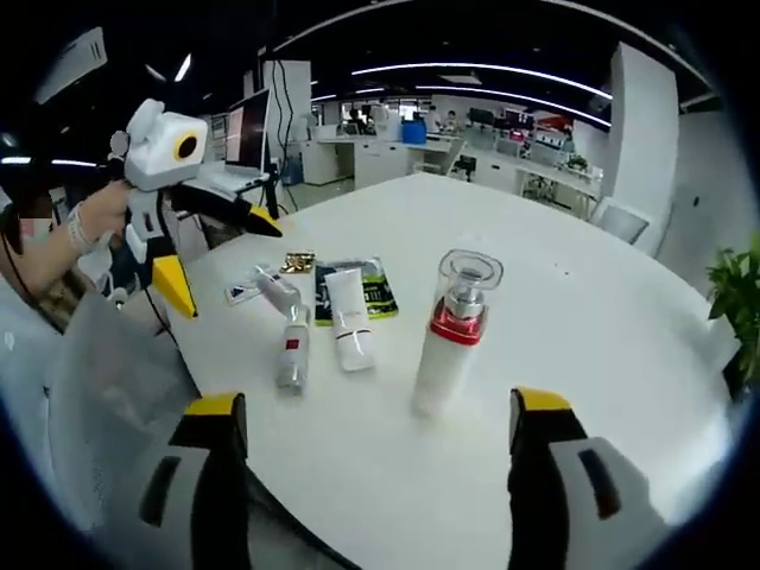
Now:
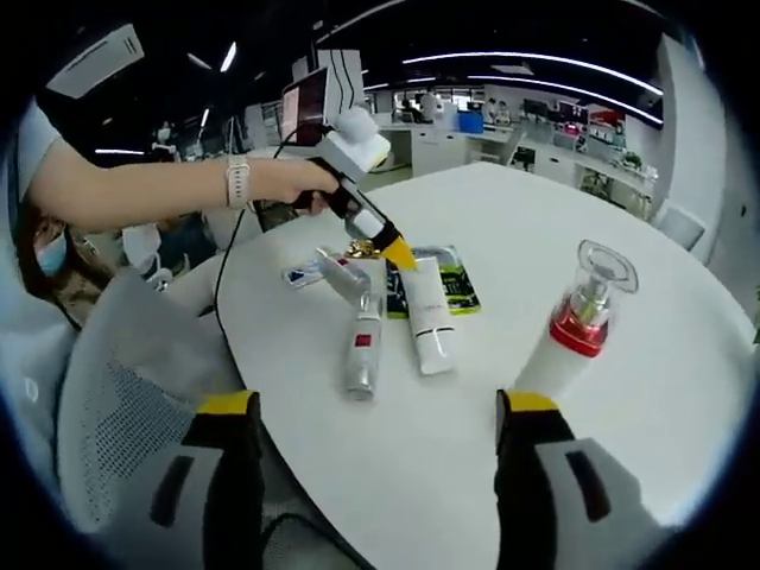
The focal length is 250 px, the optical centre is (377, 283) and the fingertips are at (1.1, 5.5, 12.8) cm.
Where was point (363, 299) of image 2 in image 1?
[294, 310]
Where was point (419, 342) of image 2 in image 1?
[341, 343]
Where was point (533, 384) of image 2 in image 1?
[428, 372]
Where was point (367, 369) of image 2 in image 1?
[297, 369]
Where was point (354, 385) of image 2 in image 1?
[286, 382]
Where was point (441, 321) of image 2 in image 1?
[360, 324]
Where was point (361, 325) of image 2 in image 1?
[290, 332]
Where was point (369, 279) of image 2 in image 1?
[299, 292]
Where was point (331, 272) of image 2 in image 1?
[267, 287]
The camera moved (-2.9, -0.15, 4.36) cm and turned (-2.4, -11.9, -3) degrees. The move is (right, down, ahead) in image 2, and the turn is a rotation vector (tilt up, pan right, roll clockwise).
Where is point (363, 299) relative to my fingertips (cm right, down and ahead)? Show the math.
In image 1: (294, 310)
Lens distortion: too large to triangulate
Depth: about 31.9 cm
Right of the camera = (x - centre x) * depth / focal length = (363 - 377) * 31.9 / 250 = -1.8 cm
Down from the camera = (y - centre y) * depth / focal length = (299 - 283) * 31.9 / 250 = 2.0 cm
From the fingertips = (right, down, depth) - fingertips = (-1.8, 2.0, 31.9) - (1.1, 5.5, 12.8) = (-2.9, -3.5, 19.1) cm
Between the fingers? no
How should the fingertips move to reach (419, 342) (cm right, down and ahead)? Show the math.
In image 1: (341, 343)
Lens distortion: too large to triangulate
Depth: about 23.9 cm
Right of the camera: about 4.1 cm
Down from the camera: about 5.8 cm
From the fingertips = (right, down, depth) - fingertips = (4.1, 5.8, 23.9) - (1.1, 5.5, 12.8) = (3.0, 0.3, 11.1) cm
Between the fingers? no
